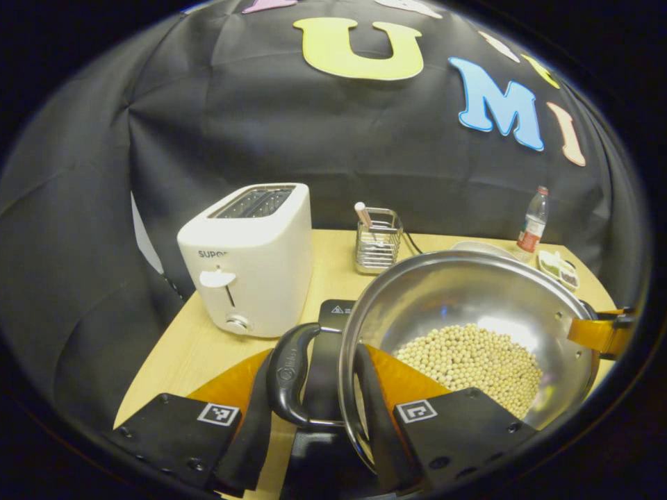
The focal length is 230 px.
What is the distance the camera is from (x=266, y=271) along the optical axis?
220mm

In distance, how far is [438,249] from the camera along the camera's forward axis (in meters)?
0.519

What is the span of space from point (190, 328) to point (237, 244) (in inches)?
8.35

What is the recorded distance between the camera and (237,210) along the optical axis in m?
0.268

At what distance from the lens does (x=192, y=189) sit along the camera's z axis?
0.489 metres

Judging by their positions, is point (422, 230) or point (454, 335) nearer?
point (454, 335)

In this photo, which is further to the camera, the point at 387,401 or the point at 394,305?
the point at 394,305

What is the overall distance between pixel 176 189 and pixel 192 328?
0.442 m

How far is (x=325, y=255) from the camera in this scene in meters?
0.483

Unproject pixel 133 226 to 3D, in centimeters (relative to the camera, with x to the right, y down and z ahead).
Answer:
(-58.0, -8.4, 45.2)

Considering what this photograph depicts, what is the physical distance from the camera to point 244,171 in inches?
19.03

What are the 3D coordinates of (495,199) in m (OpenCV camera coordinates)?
(0.498, -0.176, 0.533)

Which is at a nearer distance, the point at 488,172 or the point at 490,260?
the point at 490,260

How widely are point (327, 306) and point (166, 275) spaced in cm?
69.5

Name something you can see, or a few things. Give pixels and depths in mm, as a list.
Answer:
- pot (466, 326): 220 mm
- cooktop (333, 321): 251 mm
- toaster (249, 261): 208 mm

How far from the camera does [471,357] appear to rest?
0.593 feet

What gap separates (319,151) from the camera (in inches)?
18.60

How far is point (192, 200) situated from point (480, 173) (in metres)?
0.807
